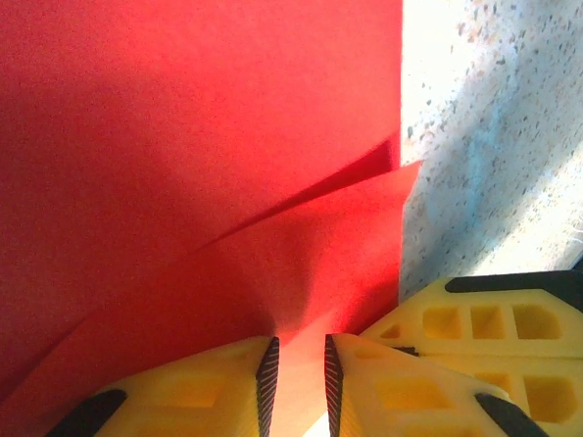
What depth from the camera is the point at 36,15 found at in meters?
0.041

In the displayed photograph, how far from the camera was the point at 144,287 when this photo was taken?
0.206 ft

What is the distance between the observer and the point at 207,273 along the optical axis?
70 millimetres

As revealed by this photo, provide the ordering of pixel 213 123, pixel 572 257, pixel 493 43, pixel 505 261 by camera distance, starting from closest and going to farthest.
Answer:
1. pixel 213 123
2. pixel 493 43
3. pixel 505 261
4. pixel 572 257

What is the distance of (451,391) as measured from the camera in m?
0.063

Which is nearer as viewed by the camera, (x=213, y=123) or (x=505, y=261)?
(x=213, y=123)

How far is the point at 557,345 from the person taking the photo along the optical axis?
0.094m

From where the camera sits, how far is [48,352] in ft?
0.186

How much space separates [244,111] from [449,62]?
6.0 cm

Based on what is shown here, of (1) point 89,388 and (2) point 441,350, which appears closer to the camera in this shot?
(1) point 89,388

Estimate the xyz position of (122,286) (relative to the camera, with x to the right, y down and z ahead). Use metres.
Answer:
(-0.027, 0.011, 0.060)

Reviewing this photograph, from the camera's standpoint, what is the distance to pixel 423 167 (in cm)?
10.5

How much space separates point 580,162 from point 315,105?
0.695ft

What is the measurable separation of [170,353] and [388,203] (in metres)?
0.062

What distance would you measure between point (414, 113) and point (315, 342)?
0.065 meters

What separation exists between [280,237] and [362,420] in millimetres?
36

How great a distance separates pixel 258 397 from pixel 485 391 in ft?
0.130

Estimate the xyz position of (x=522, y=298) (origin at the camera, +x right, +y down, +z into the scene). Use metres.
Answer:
(0.064, 0.022, 0.105)

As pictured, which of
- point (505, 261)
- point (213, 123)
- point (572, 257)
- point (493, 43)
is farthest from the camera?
point (572, 257)

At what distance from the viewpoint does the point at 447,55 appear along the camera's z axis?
0.091m

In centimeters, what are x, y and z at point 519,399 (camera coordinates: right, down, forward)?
(5.4, 4.3, 9.0)

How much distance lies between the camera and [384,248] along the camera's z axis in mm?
105

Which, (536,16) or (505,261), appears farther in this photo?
(505,261)
